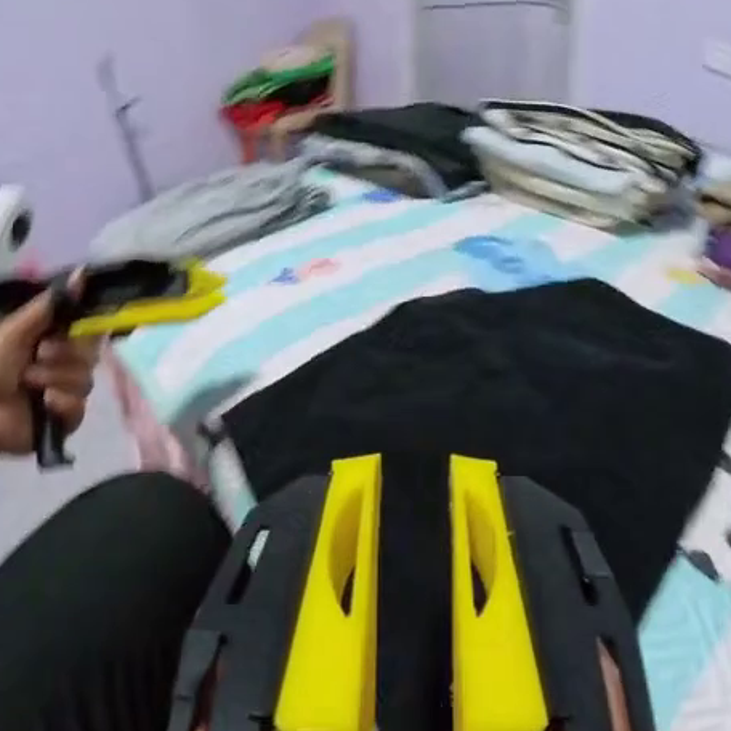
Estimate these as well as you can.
less depth (point (279, 260) vs point (289, 353)) = Point (289, 353)
range to point (42, 230) = 2.141 m
estimated 3D distance, point (491, 273) to point (279, 260) = 0.298 m
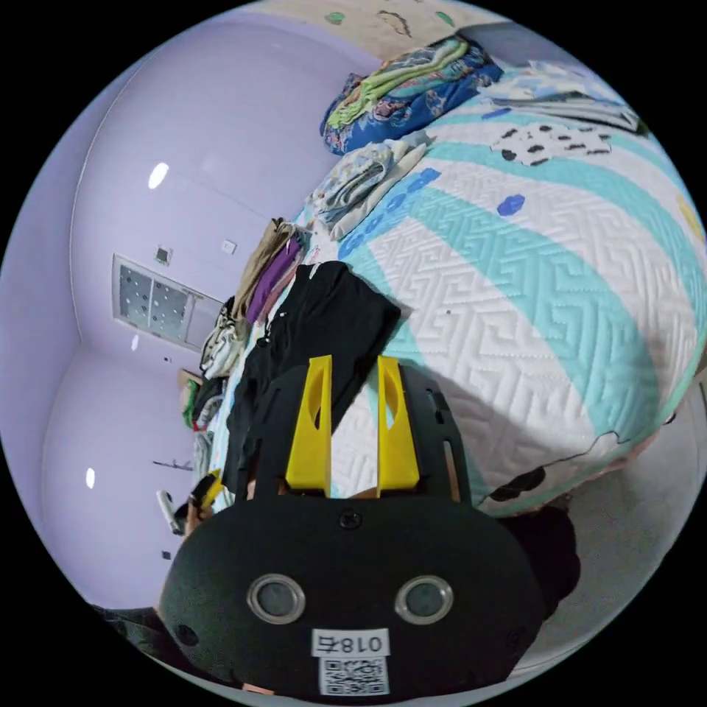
less depth (point (540, 367) vs point (496, 224)) = Point (540, 367)
range to point (196, 219) = 1.122 m
estimated 3D distance, point (496, 224) to point (333, 182) = 0.564 m
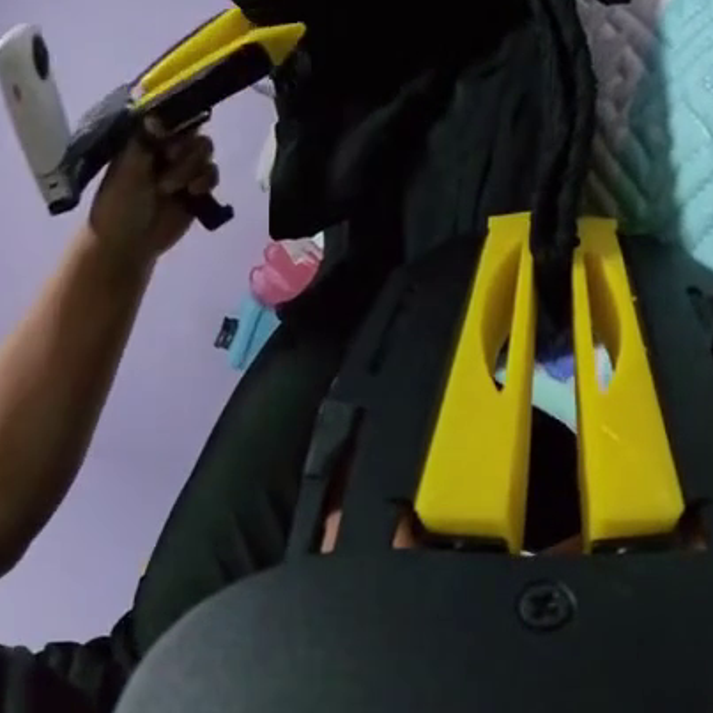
less depth (point (400, 425) vs point (697, 99)) = Point (400, 425)
range to point (161, 383) = 2.964 m
estimated 3D distance, point (161, 383) to point (400, 425) = 3.107 m
